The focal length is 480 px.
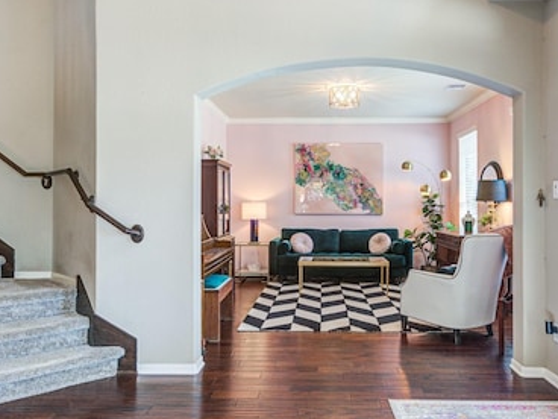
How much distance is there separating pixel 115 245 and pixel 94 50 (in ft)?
4.68

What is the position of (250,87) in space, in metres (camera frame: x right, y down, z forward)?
(-0.35, -1.57, 6.10)

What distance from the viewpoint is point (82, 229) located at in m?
3.80

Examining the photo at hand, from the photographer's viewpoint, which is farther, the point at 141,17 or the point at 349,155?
the point at 349,155

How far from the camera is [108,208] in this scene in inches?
139

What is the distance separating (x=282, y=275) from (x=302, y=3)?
4.84 m

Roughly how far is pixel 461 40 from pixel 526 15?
49 cm

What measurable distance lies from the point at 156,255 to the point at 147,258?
0.07 metres

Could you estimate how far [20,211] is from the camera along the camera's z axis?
14.2 feet

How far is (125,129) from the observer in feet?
11.5

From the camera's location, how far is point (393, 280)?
7.35 meters

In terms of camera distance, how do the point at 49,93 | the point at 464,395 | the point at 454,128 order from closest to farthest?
the point at 464,395 → the point at 49,93 → the point at 454,128

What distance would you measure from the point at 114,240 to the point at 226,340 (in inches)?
56.8

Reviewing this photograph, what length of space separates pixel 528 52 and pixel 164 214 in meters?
2.87

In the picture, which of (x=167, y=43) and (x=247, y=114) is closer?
(x=167, y=43)

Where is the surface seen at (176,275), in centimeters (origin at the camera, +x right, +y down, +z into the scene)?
(-73, 48, 353)

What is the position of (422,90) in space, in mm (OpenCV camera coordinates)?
(1897, -1574, 6142)

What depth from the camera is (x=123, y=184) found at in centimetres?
353

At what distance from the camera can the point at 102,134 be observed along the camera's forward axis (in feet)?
11.6

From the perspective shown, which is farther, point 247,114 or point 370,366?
point 247,114

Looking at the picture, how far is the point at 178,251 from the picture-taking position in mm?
3516

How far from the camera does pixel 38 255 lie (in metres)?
4.34

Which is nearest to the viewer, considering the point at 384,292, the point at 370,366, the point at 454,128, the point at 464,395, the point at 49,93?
the point at 464,395
